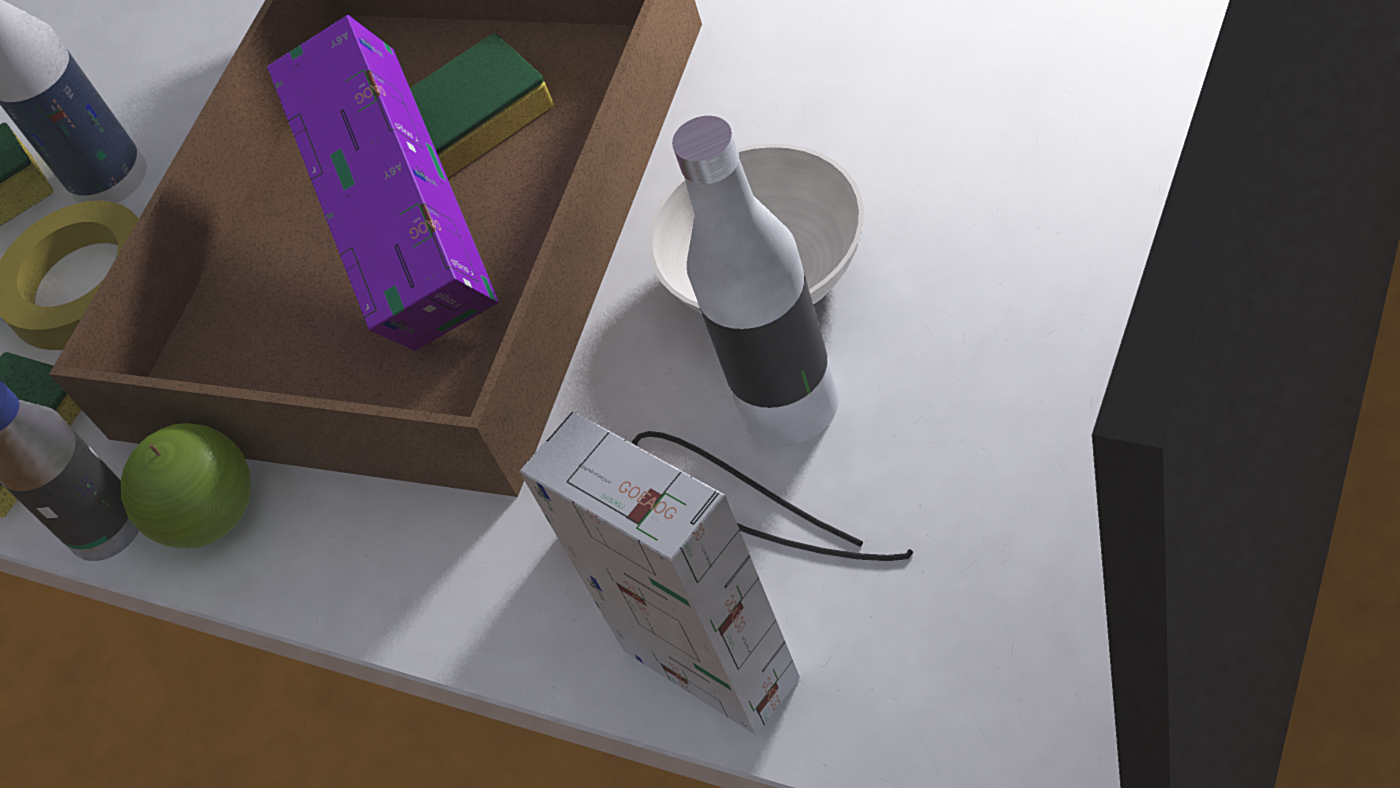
Tell me the distance between the bottle seen at column 753, row 294 and the box seen at column 664, row 568. (in centimetres) Roughly is fine.

approx. 18 centimetres

Find the depth of the box seen at column 664, row 568. (in centimetres) Roughly is fine.

approx. 77 centimetres

From where the camera stands, is the bottle seen at column 753, row 294 or the sponge seen at column 479, row 101 closer?

the bottle

Can you tell how far the spot at pixel column 754, row 543 is from the camera in centimetres? Roughly is fine.

approx. 97 centimetres

Please report the distance between the lens and the spot at pixel column 280, row 170. (in centimetres) Roughly is fine.

approx. 124 centimetres

Depth of the spot at pixel column 1134, row 270 from the viewer in centimetres? Roughly is fine.

approx. 102 centimetres

For this image, determine the depth of the spot at pixel column 113, row 487. (in centimetres) Roughly is fine.

approx. 106 centimetres

Checking: how far is the sponge seen at column 479, row 101 from the spot at pixel column 754, row 543 in centimetres? Roughly is fine.

approx. 40 centimetres

